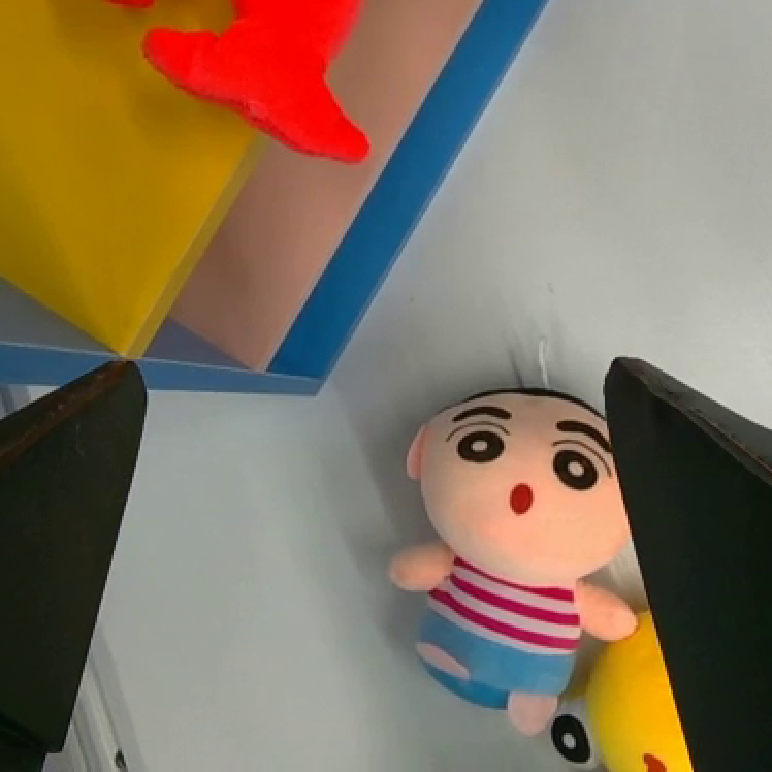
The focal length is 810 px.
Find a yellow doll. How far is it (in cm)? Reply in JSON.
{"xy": [624, 729], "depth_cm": 39.2}
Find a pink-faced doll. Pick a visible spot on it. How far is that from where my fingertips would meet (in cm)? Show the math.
Where the fingertips would meet: at (370, 381), depth: about 14.9 cm
Pink-faced doll: at (512, 467), depth: about 39.9 cm
Forward = object depth - fingertip depth = 39.9 - 14.9 = 25.0 cm
Right of the fingertips: about 7.2 cm
Down from the fingertips: about 7.5 cm
Distance = sqrt(forward^2 + right^2 + down^2) = sqrt(25.0^2 + 7.2^2 + 7.5^2) = 27.1 cm
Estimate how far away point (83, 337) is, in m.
0.248
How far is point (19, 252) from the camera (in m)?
0.264
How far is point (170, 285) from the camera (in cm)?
25.6
